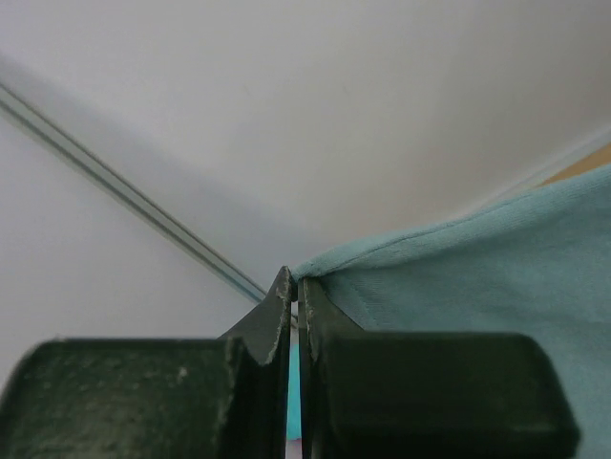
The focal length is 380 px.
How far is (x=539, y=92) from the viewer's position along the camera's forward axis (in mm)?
650

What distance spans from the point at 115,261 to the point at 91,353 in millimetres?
564

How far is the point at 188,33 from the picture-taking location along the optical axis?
1.678ft

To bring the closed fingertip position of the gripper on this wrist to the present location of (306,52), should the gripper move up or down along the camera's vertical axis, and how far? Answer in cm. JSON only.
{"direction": "up", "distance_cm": 28.3}

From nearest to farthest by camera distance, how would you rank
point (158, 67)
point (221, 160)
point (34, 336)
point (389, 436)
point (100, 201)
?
point (389, 436), point (34, 336), point (158, 67), point (100, 201), point (221, 160)

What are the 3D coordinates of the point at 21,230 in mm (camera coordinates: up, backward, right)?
(1, -436, -335)

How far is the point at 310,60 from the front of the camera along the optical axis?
0.559 m

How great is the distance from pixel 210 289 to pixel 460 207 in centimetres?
53.4

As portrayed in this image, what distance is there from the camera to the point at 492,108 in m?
0.655

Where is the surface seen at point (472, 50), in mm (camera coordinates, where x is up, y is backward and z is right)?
(287, -587, 262)

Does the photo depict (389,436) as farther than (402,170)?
No

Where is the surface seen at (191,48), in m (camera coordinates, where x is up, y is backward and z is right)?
(0.258, -0.524, -0.162)

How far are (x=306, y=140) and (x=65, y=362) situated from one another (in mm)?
627

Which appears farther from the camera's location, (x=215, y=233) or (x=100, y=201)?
(x=215, y=233)

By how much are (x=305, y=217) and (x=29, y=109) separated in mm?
467

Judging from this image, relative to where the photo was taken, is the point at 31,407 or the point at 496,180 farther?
the point at 496,180

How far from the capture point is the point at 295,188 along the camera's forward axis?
2.268 feet

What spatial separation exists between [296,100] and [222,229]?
27.9 cm

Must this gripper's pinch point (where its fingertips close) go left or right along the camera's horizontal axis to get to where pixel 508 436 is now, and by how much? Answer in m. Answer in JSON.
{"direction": "right", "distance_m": 0.019}

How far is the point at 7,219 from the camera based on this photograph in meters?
0.428

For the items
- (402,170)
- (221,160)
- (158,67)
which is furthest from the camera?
(402,170)

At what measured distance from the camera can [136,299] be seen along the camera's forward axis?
0.532 metres

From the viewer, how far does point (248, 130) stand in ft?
1.997

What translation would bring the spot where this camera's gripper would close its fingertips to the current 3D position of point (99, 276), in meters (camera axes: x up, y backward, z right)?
(-0.042, -0.346, -0.272)

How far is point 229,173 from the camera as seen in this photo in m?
0.650

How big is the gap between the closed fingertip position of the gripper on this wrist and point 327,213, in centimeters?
59.2

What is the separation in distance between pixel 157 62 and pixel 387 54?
0.340 m
